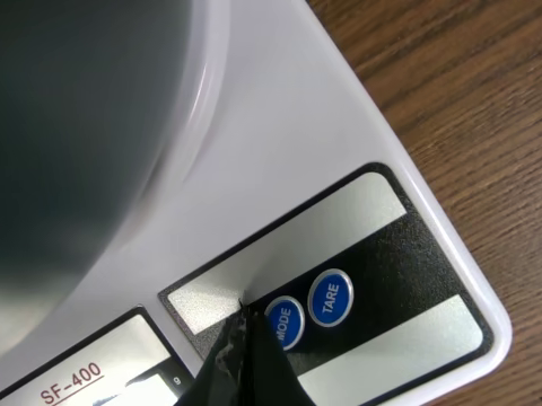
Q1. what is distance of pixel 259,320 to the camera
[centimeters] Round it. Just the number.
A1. 9

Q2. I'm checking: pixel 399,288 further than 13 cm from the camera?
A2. No

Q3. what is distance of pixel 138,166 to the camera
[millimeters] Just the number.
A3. 97

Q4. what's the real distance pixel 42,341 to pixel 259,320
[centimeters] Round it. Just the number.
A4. 7

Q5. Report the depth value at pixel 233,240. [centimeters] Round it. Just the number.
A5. 10

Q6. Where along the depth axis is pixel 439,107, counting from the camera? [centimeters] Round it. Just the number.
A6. 11

